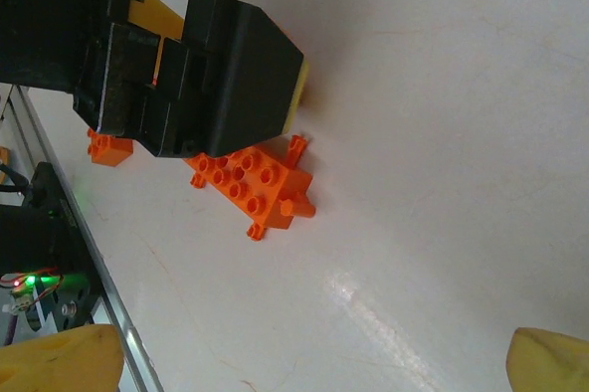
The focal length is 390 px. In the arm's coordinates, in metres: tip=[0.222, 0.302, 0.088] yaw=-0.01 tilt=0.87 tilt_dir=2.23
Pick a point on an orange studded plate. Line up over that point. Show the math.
Orange studded plate: pixel (254, 180)
Where the gripper would land: (429, 318)
Gap right in the image: about -0.081 m
Gap up in the image: about 0.064 m
Image right, in the arm's axes = (cos(yaw), sin(yaw)) = (cos(-0.01), sin(-0.01)) = (1.000, -0.010)
Image up, in the arm's axes = (-sin(yaw), cos(yaw)) = (0.010, 1.000)
Move = gap right * image right + gap up * image up = -0.081 * (1.000, -0.010) + 0.064 * (0.010, 1.000) = (-0.080, 0.065) m
Goal = tip + move = (0.222, 0.302) + (-0.080, 0.065) = (0.142, 0.367) m
Distance to move = sqrt((-0.080)^2 + 0.065^2) = 0.103 m
Lined up before the move (within 0.02 m)? 0.103 >= 0.02, so no
